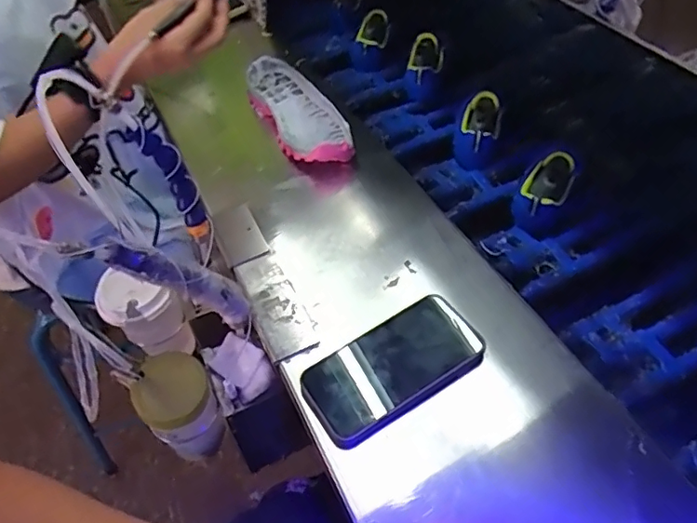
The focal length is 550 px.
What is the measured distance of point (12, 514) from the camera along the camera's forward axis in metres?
0.307

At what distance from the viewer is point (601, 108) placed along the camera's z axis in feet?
2.671

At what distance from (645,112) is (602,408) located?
0.507 m

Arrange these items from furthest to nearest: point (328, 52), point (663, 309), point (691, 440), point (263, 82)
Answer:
1. point (328, 52)
2. point (263, 82)
3. point (663, 309)
4. point (691, 440)

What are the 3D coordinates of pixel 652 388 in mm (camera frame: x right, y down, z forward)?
(285, 119, 523)

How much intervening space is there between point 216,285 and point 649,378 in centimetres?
42.0

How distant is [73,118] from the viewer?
61.9 centimetres

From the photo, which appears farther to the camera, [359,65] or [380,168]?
[359,65]

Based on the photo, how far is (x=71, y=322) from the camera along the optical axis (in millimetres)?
557

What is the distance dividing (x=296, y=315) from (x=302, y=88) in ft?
1.337

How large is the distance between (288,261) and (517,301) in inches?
9.60

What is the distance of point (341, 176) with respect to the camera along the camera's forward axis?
27.94 inches

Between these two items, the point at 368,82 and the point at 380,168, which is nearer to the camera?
the point at 380,168

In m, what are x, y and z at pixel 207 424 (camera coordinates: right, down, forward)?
(-0.151, 0.174, 0.579)

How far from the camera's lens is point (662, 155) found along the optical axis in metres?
0.757

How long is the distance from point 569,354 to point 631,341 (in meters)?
0.087

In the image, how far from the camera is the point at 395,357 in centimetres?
50.9

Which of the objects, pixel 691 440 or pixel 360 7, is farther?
pixel 360 7

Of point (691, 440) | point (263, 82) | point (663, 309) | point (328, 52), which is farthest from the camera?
point (328, 52)

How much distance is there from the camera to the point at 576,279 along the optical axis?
2.023ft

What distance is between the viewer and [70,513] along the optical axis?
31.0 cm

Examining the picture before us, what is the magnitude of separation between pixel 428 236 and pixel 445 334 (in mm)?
133

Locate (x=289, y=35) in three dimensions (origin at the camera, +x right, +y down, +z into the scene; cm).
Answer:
(-11.0, -42.1, 101.5)
